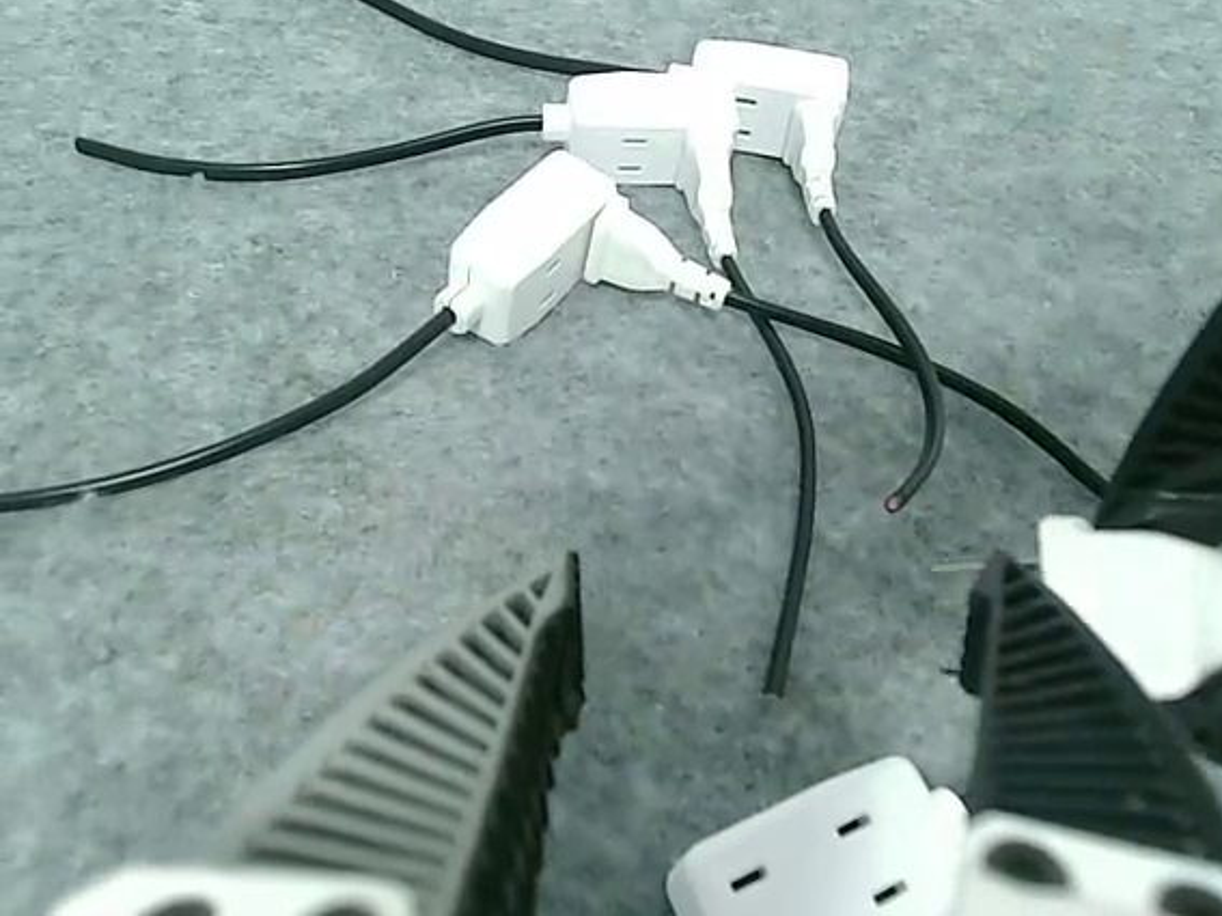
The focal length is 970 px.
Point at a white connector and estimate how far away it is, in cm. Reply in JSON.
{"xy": [1179, 608], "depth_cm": 11.3}
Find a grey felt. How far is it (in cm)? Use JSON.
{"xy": [1108, 74], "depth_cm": 39.2}
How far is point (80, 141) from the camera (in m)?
0.264
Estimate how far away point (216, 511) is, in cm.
20.7
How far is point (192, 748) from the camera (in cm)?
18.0
